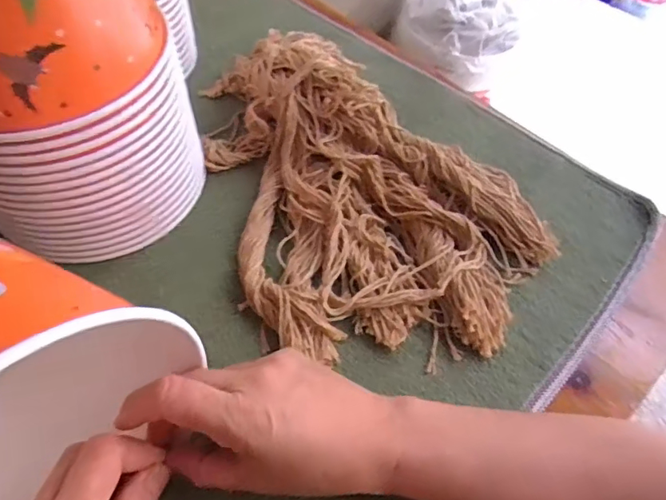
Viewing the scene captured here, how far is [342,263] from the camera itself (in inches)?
13.93

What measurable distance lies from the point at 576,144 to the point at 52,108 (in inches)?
63.64

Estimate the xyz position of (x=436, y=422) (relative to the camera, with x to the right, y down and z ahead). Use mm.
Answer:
(56, 93, 264)

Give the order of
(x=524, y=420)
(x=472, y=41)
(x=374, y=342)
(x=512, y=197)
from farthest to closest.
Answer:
(x=472, y=41)
(x=512, y=197)
(x=374, y=342)
(x=524, y=420)

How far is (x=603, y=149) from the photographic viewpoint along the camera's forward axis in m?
1.52

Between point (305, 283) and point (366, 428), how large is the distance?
0.12 metres

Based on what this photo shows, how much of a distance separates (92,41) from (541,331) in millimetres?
331

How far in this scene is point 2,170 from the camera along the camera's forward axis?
29.2 centimetres

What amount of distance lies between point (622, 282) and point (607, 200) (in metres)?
0.09

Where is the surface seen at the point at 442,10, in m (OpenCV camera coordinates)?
(0.239, -0.521, 1.062)

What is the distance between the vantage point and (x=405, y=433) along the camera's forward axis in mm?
257

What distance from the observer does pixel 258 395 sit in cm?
23.9

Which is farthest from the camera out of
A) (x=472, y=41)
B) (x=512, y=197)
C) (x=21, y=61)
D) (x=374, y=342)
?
(x=472, y=41)

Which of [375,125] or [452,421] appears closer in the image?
[452,421]

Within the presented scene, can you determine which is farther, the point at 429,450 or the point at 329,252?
the point at 329,252

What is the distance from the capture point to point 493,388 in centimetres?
32.1

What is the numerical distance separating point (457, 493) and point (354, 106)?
0.28 metres

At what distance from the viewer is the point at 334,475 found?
0.799 feet

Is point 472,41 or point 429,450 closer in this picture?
point 429,450

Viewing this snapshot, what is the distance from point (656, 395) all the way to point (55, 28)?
1.22 m

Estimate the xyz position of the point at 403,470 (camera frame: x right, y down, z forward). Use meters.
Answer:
(0.036, 0.113, 0.250)

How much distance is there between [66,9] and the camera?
238 millimetres

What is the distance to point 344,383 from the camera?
27.6 centimetres
